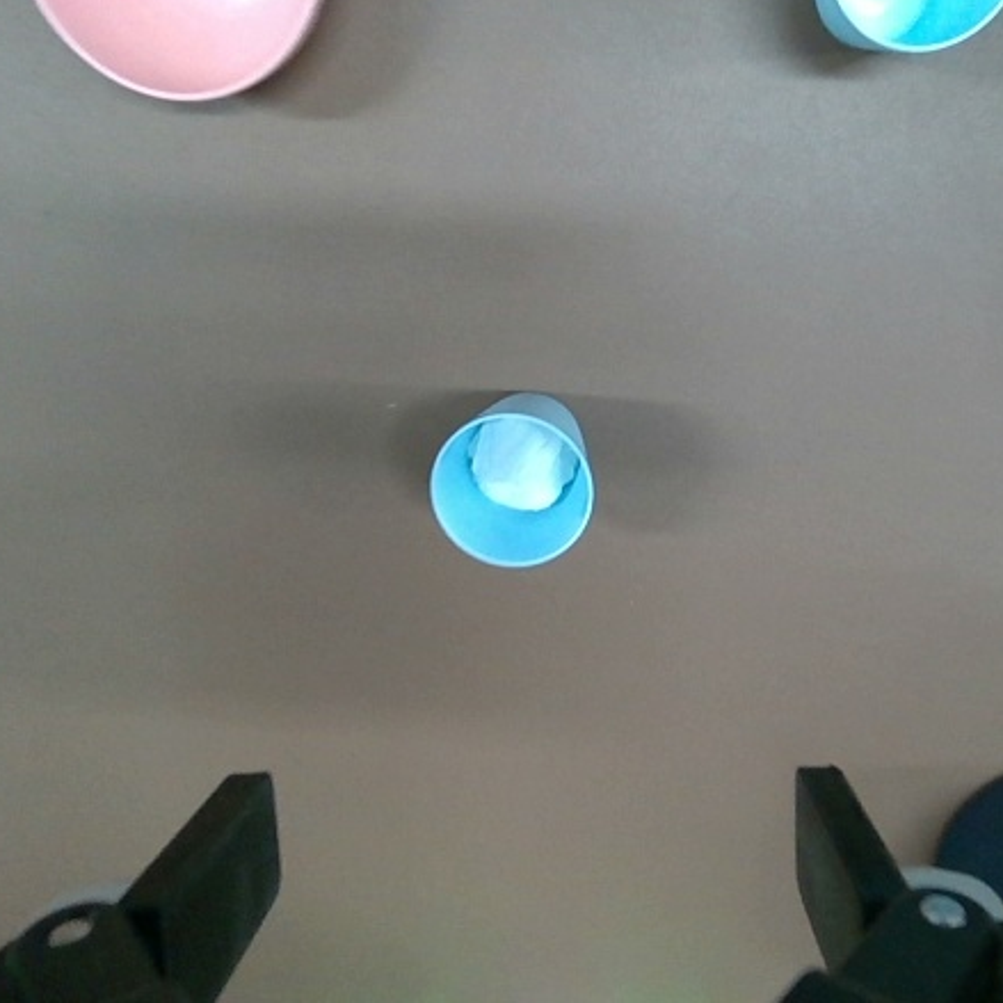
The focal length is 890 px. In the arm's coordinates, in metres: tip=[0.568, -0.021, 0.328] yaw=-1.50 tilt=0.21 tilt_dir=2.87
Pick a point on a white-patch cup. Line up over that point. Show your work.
White-patch cup: pixel (517, 483)
Going straight down, the gripper lands at: (612, 383)
Offset right in the image ≈ -0.050 m
Offset up in the image ≈ -0.049 m
Image right, in the arm's axes = (cos(yaw), sin(yaw)) = (cos(-1.50), sin(-1.50)) = (0.071, -0.997)
Image up, in the arm's axes = (-sin(yaw), cos(yaw)) = (0.997, 0.071)
Move = offset right · image right + offset up · image up = -0.050 · (0.071, -0.997) + (-0.049) · (0.997, 0.071) = (-0.052, 0.046) m
Target = tip + move = (0.568, -0.021) + (-0.052, 0.046) = (0.516, 0.025) m
Length of the move = √((-0.052)² + 0.046²) = 0.069 m
Lined up to begin with (within 0.02 m)? 0.069 ≥ 0.02, so no
